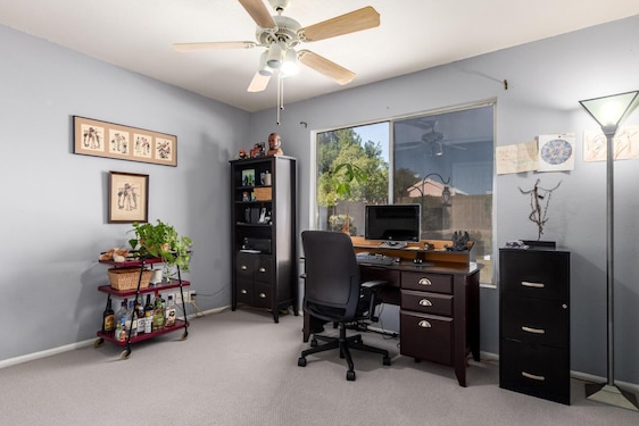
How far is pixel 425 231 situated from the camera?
3.57m

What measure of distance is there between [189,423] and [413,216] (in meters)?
2.33

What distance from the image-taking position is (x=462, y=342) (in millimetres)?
2529

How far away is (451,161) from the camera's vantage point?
344 cm

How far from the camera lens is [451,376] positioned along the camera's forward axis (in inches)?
104

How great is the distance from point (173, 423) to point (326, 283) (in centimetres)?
136

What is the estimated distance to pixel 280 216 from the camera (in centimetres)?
414

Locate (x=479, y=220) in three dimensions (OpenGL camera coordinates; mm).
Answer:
(1461, -76, -3290)

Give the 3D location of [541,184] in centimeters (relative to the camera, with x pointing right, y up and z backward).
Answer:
(178, 22, -290)

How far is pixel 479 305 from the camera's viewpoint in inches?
123

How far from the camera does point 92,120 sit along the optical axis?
125 inches

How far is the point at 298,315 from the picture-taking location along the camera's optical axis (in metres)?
4.24

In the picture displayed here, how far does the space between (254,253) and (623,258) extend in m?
3.40

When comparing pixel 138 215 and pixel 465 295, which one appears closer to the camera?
pixel 465 295

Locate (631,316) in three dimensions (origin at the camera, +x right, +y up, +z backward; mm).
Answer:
(2176, -725, -2535)

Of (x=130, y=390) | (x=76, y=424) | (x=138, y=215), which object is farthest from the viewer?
(x=138, y=215)

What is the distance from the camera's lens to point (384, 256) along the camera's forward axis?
3.34 meters

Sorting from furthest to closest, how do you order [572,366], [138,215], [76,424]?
[138,215]
[572,366]
[76,424]

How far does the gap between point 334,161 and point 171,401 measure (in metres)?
2.99

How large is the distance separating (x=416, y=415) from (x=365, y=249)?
1.60 meters

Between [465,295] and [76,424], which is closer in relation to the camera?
[76,424]

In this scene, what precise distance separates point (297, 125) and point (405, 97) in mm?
1419

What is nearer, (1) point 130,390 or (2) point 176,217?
(1) point 130,390
